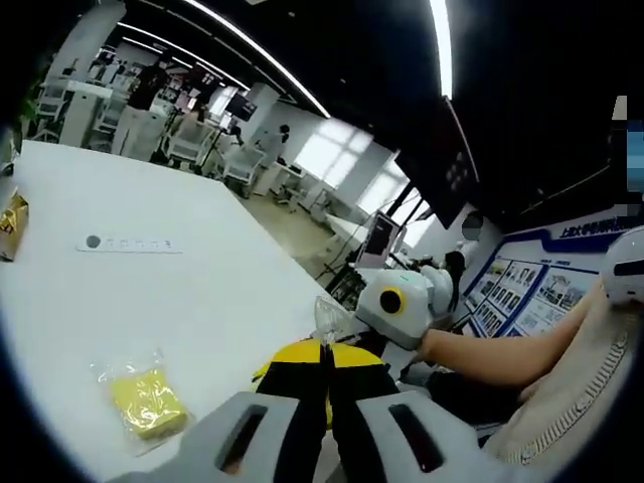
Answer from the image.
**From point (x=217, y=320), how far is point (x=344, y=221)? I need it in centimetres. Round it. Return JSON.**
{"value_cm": 236}

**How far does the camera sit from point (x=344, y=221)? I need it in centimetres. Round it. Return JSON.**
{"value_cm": 265}

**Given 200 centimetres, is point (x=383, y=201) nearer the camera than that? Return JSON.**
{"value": false}

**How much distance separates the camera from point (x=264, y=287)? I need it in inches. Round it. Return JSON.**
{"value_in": 22}

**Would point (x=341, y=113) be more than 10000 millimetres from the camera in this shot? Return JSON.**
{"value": false}

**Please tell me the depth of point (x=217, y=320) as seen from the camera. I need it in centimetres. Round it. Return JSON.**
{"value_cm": 37}

